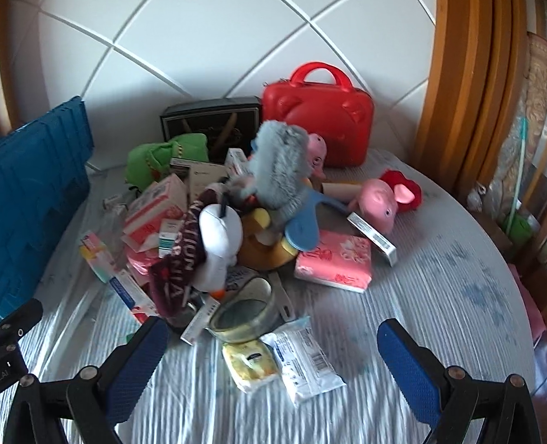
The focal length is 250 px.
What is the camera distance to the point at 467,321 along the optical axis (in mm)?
332

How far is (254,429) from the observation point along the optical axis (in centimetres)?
23.0

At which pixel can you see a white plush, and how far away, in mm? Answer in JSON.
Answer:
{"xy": [218, 244], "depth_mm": 313}

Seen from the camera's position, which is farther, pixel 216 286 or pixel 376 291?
pixel 376 291

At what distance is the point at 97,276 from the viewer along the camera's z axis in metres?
0.384

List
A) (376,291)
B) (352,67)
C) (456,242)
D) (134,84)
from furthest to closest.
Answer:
(352,67) → (134,84) → (456,242) → (376,291)

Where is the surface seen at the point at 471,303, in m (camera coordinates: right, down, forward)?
(0.389, 0.146, 0.362)

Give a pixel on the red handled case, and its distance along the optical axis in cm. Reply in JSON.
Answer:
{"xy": [318, 122], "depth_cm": 60.7}

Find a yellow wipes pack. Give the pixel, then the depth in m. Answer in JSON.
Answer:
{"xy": [250, 363], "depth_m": 0.285}

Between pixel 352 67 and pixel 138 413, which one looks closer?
pixel 138 413

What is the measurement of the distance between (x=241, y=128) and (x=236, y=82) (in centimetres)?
17.9

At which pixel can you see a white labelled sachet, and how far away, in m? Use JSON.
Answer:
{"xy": [304, 363], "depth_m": 0.284}

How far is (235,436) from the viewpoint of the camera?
0.728ft

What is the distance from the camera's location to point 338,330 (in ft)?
1.120

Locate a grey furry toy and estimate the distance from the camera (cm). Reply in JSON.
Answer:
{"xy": [280, 164], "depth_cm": 34.1}

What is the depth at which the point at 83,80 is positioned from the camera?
1.838 ft

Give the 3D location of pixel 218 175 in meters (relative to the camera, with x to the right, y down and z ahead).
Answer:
(-0.108, -0.094, 0.491)

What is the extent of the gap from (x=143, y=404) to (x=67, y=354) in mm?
176

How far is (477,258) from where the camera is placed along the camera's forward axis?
0.451m

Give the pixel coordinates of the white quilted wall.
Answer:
(208, 29)

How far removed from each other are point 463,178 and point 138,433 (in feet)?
4.146

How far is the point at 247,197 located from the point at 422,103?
859mm

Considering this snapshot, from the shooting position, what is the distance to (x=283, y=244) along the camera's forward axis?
1.215 feet
